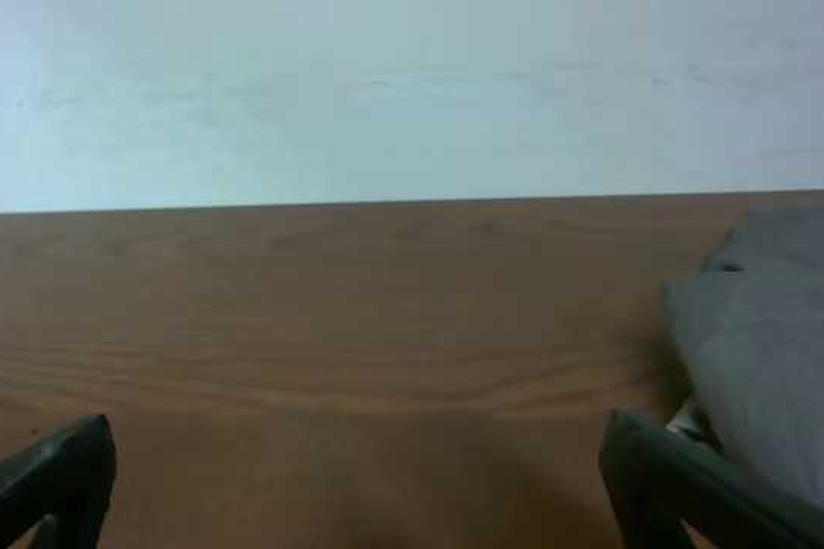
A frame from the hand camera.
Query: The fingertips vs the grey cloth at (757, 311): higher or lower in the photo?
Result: lower
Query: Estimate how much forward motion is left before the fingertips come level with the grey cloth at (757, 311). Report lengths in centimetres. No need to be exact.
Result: 13 cm
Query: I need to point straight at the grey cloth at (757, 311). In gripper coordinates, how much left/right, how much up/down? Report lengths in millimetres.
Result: 188 mm right, 41 mm down
